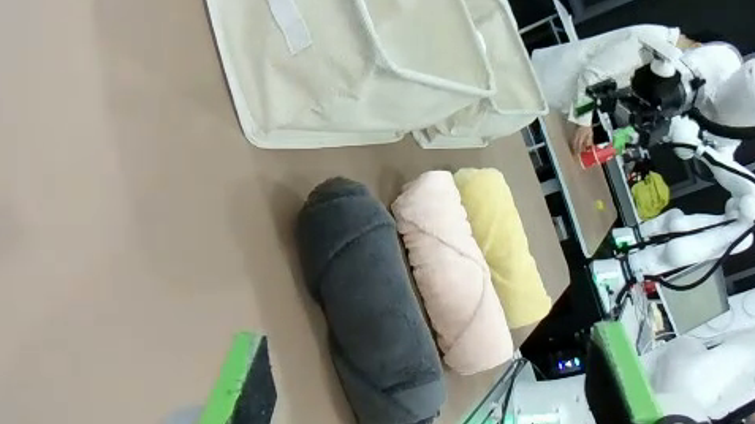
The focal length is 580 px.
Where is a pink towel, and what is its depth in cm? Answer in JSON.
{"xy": [451, 285], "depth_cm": 57.8}
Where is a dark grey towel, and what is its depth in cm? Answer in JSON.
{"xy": [368, 301], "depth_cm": 41.8}
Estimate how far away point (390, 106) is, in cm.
49.1
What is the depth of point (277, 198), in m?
0.454
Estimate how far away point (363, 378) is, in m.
0.419
